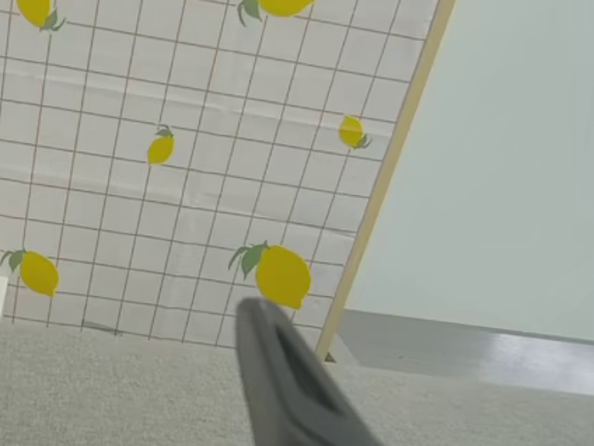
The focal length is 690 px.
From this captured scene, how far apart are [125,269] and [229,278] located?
0.467 ft

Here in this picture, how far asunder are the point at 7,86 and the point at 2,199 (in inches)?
5.70

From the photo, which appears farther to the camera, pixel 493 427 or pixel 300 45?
pixel 300 45

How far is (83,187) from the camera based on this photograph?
33.03 inches

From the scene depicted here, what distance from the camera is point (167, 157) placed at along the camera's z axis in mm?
859

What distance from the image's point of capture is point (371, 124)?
924mm

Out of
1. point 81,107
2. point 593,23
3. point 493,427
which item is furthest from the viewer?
point 593,23

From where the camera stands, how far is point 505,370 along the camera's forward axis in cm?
139.5

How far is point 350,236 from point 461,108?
0.957 ft

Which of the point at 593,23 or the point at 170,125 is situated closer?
the point at 170,125

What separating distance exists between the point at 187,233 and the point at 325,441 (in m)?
0.837

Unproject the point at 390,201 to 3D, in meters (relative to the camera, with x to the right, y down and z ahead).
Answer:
(0.133, -0.034, 1.163)

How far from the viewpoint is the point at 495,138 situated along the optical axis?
3.848ft

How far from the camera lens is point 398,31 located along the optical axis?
89.1cm

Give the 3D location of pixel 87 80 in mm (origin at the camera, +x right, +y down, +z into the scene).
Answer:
(-243, -174, 794)

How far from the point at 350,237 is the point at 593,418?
1.637 ft

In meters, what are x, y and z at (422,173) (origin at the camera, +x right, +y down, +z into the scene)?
(0.178, -0.075, 1.161)

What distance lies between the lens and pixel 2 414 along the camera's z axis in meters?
0.298

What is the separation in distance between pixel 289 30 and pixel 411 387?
507mm

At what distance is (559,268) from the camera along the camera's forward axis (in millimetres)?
1311

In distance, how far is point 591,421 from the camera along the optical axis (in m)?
0.501

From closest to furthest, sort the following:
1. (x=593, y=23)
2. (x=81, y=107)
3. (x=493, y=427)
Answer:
1. (x=493, y=427)
2. (x=81, y=107)
3. (x=593, y=23)
